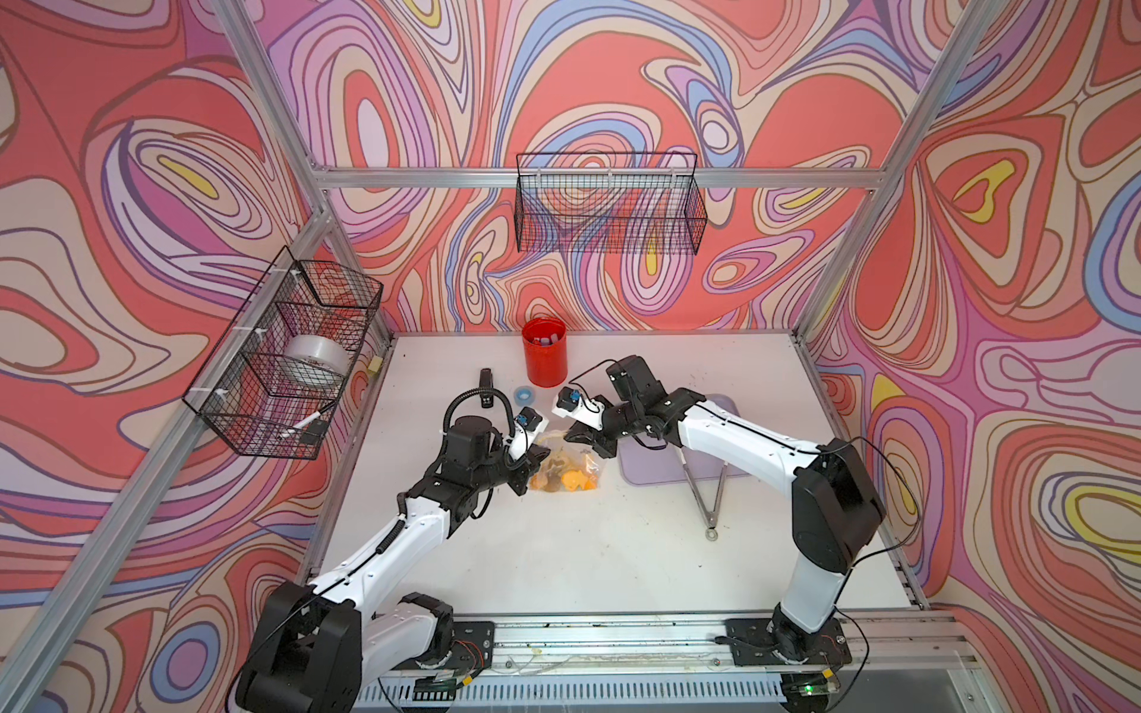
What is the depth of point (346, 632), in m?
0.400
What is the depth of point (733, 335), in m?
1.258
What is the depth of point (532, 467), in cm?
72.7
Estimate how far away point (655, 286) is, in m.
1.158
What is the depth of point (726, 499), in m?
0.917
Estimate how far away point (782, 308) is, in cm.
121.8
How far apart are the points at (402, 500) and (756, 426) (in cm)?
47.3
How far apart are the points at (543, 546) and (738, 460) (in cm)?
50.7
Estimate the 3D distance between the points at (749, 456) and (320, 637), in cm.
49.5
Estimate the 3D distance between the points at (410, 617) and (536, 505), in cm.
35.9
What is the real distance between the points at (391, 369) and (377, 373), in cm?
4.1
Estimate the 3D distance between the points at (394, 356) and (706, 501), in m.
0.870
